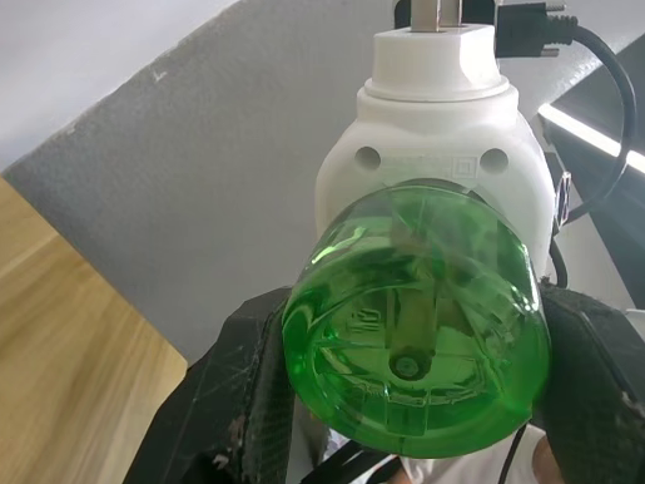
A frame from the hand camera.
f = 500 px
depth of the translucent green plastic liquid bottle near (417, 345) 7.9 cm.
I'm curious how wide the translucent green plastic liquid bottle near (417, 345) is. 4.1 cm.
